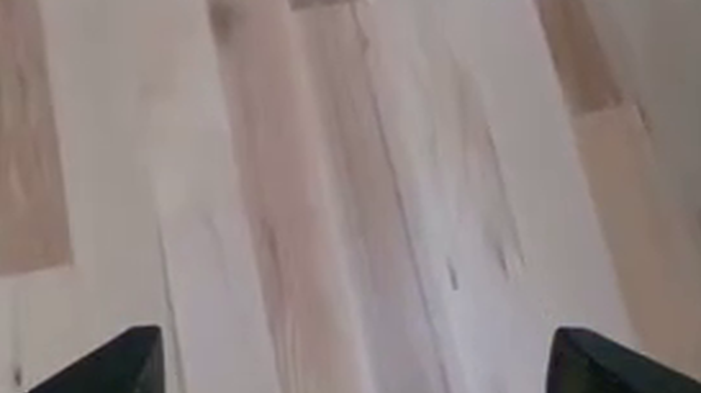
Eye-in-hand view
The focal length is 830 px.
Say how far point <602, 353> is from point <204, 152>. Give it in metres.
0.346 metres.
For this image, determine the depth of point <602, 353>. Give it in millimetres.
98 millimetres.
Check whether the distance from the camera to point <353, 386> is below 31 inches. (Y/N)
Y.
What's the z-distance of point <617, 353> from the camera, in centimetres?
9.8 centimetres.
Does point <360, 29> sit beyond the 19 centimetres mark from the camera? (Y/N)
Y.
